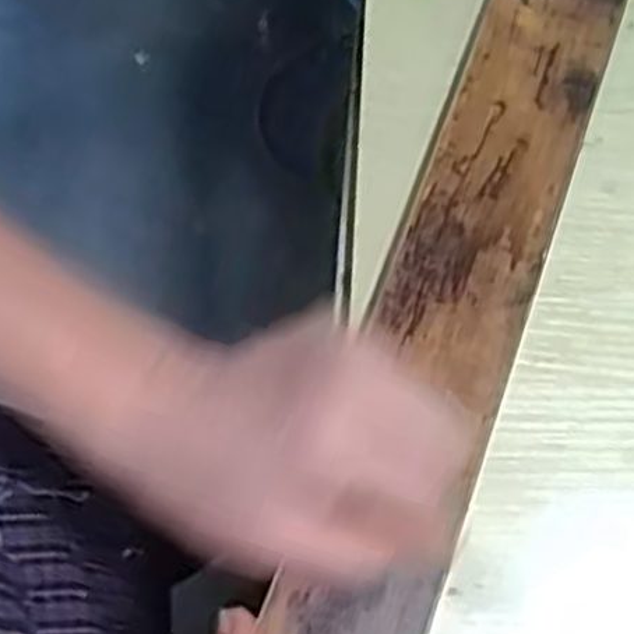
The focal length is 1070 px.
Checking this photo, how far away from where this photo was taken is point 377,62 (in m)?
0.502

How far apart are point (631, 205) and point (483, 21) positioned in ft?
0.365

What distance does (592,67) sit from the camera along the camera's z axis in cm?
46.4

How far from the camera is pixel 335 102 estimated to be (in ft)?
4.732

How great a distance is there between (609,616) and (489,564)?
5.1 cm

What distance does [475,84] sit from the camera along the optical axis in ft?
1.561

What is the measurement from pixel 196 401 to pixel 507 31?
0.765 feet

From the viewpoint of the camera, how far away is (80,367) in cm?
37.1

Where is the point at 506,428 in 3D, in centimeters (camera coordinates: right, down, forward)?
(7.8, 4.5, 43.2)

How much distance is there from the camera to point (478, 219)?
446 millimetres

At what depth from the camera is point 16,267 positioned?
381mm

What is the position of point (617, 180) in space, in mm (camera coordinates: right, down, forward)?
(135, -61, 465)

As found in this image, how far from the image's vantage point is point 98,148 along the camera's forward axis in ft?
4.956

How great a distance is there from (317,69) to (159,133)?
23.6cm

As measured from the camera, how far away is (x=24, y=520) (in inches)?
23.26

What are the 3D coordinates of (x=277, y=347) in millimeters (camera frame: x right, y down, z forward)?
(-13, 10, 373)
